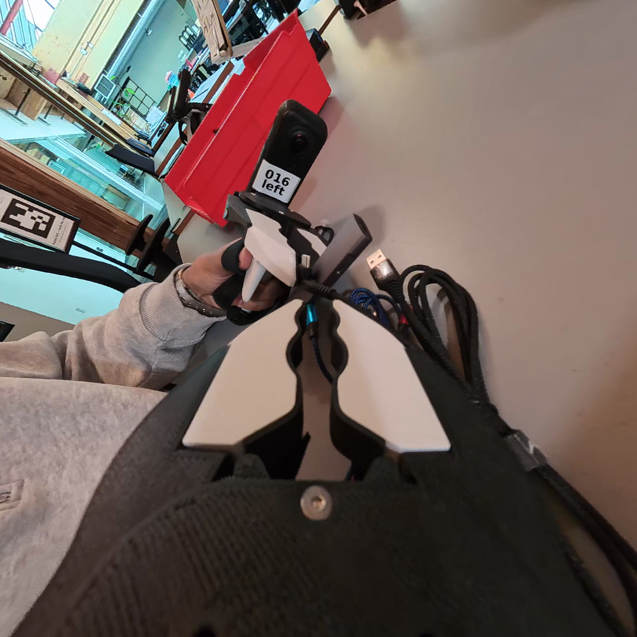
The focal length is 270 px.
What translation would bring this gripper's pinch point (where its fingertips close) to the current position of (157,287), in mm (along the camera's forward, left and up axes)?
(165, 187, 29)

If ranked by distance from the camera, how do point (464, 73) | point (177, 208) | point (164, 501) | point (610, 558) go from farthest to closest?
point (177, 208), point (464, 73), point (610, 558), point (164, 501)

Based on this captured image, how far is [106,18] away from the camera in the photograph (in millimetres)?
4226

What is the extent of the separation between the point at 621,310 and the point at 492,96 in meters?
0.20

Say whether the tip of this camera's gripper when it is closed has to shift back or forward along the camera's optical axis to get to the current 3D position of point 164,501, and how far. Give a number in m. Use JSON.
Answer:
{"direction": "back", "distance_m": 0.092}

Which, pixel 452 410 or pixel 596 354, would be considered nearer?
pixel 452 410

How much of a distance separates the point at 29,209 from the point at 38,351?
150.5cm

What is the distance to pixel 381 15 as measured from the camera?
1.461 ft

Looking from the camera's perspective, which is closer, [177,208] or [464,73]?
[464,73]

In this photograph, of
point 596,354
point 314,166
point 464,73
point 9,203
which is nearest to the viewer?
point 596,354

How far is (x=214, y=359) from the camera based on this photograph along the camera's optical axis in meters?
0.09

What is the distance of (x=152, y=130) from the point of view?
4.52 m

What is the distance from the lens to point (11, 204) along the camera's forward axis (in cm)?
121.4

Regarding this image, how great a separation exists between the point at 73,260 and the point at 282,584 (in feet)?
4.52

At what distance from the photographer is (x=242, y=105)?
1.185ft

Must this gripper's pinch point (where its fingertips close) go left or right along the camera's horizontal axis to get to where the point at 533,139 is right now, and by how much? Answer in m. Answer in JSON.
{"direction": "right", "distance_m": 0.147}

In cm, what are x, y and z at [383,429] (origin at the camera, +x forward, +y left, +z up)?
(6.9, -1.7, -2.8)

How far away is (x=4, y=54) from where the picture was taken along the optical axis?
3620mm

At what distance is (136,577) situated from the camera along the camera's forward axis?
4.1cm

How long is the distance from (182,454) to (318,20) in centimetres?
99.7

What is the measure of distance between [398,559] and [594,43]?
0.32 m

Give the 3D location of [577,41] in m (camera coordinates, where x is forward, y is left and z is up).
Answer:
(0.191, -0.185, 0.198)

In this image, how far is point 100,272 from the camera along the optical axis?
1.01 m

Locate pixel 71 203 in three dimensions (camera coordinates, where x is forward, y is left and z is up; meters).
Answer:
(1.434, 1.326, 0.619)

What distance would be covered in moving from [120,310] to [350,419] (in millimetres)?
357

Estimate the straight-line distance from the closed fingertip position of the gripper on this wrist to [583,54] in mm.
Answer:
255

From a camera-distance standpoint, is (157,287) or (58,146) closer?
(157,287)
